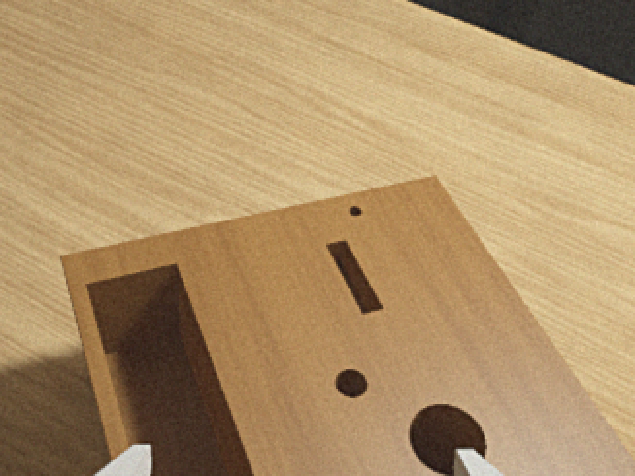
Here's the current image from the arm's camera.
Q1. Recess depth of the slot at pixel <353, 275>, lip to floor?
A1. approximately 1.2 centimeters

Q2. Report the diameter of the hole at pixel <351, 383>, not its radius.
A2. approximately 1.1 centimeters

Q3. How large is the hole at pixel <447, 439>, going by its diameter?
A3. approximately 2.5 centimeters

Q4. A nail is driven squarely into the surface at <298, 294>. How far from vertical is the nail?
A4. approximately 0°

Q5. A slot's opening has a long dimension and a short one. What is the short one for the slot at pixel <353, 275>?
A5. approximately 0.9 centimeters

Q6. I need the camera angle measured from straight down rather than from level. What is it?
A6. approximately 42°

